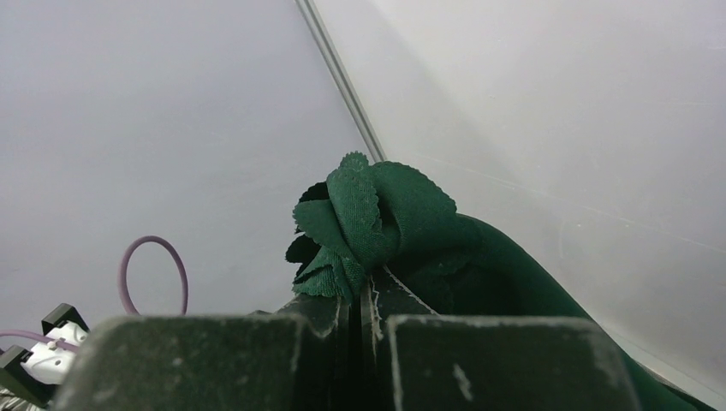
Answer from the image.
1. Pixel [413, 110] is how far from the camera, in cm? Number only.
75.7
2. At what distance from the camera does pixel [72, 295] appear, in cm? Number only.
85.7
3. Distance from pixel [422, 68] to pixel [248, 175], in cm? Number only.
51.8
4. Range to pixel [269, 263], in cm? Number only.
103.1
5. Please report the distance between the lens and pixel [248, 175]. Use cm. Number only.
93.8
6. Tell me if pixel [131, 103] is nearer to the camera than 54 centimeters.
no
